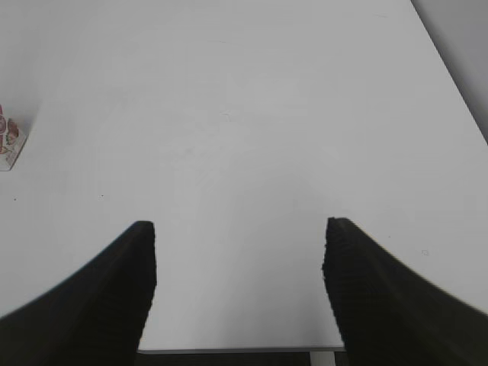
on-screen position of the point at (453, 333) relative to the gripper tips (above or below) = below
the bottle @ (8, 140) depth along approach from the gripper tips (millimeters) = 304
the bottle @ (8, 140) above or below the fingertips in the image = above
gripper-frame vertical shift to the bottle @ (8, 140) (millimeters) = 72 down
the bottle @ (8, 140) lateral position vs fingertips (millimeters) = 255 left
